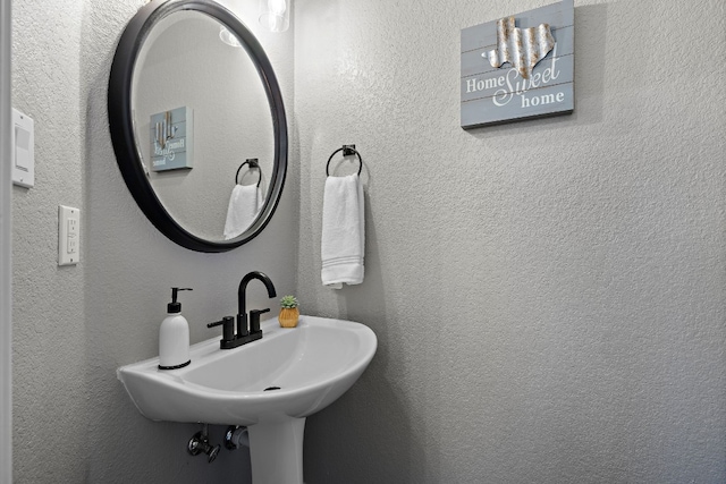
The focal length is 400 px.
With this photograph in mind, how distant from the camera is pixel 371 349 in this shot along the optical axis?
1.23 meters

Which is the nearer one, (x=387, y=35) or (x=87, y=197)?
(x=87, y=197)

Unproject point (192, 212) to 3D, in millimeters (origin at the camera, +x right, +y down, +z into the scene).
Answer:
(-502, -87, 1177)

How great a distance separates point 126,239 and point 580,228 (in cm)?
125

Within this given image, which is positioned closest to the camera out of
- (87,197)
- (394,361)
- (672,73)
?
(87,197)

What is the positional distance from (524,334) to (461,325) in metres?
0.20

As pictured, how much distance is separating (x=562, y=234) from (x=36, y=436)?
1393 mm

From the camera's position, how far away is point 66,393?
878 mm

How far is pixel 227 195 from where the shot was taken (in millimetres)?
1312

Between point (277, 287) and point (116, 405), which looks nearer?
point (116, 405)

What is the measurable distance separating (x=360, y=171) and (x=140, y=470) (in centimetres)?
113

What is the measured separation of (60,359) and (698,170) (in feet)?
5.33

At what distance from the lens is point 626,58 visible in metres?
1.13

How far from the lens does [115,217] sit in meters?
0.98

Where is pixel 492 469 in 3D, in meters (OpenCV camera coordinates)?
(0.42, 0.74, 1.30)

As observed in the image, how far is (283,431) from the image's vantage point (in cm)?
116

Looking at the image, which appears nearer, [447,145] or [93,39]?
[93,39]

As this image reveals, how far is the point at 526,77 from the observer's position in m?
1.23

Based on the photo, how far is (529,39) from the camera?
1.22m

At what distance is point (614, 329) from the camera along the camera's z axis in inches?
45.2

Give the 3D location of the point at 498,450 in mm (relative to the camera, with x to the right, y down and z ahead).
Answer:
(438, 675, 1293)

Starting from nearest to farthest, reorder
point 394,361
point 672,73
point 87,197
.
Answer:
point 87,197 < point 672,73 < point 394,361

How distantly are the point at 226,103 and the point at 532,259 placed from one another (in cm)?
111
